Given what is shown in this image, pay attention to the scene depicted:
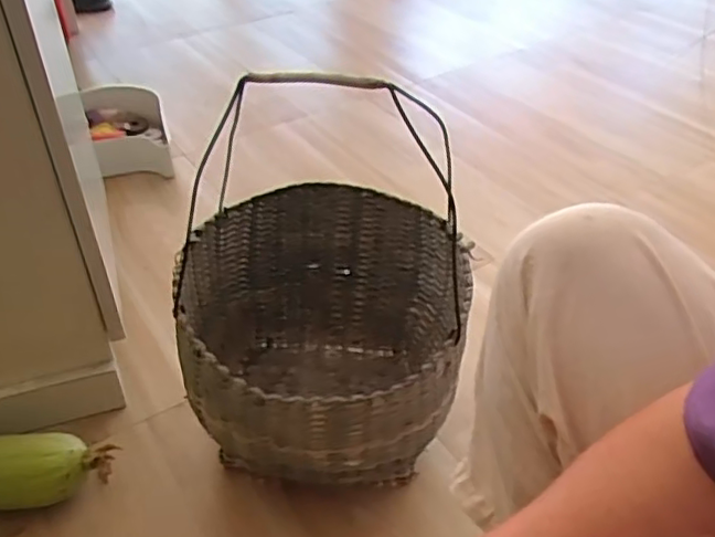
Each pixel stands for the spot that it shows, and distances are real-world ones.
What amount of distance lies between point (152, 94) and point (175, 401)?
0.720 meters

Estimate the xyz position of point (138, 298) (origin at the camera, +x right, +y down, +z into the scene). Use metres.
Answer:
(-0.328, 0.045, 0.985)

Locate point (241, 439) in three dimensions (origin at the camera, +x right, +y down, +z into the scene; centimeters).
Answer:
(-11.4, 16.7, 65.1)

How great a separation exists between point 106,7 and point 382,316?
150.9cm

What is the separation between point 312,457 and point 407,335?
296mm

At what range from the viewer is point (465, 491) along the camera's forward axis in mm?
537

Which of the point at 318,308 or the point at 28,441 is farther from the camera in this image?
the point at 318,308

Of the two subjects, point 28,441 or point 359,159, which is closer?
point 28,441

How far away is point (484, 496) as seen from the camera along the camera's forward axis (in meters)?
0.528

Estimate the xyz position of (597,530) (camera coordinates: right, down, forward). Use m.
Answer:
(0.123, 0.135, 0.353)

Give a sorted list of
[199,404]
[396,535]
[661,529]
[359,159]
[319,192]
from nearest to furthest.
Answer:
[661,529]
[199,404]
[396,535]
[319,192]
[359,159]

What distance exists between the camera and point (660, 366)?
40.9 cm

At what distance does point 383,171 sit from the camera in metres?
1.319

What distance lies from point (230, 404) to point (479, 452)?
0.749 ft

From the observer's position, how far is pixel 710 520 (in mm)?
339

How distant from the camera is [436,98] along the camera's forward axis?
1486mm

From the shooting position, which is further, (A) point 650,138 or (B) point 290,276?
(A) point 650,138

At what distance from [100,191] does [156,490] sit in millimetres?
640

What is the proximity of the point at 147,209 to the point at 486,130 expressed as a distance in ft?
2.373

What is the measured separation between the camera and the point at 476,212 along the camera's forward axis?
1.219 metres

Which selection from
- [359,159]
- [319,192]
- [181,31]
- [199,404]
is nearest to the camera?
[199,404]

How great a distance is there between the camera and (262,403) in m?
0.597

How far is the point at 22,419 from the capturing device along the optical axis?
79.9 cm
